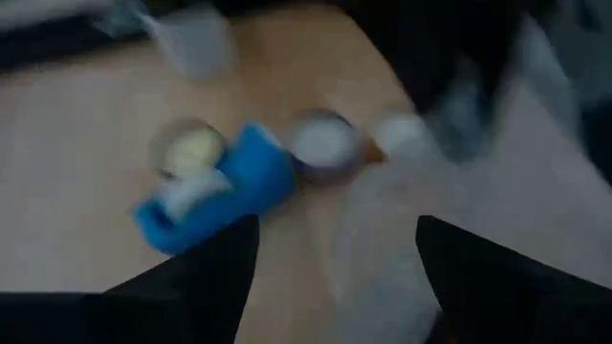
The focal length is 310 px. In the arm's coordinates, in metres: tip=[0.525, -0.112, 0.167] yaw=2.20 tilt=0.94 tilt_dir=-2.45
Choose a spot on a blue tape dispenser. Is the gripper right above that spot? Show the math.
Blue tape dispenser: at (215, 195)
Where the gripper would land: (340, 309)
Error right in the image ≈ -0.089 m
Error up in the image ≈ 0.073 m
Image right, in the arm's axes = (cos(yaw), sin(yaw)) = (cos(2.20), sin(2.20)) = (-0.589, 0.808)
Image up, in the arm's axes = (-sin(yaw), cos(yaw)) = (-0.808, -0.589)
Move = error right · image right + error up · image up = -0.089 · (-0.589, 0.808) + 0.073 · (-0.808, -0.589) = (-0.007, -0.115) m
Goal = tip + move = (0.525, -0.112) + (-0.007, -0.115) = (0.518, -0.227) m
Length of the move = √((-0.007)² + (-0.115)²) = 0.115 m
Lined up (within 0.02 m)? 0.115 ≥ 0.02, so no
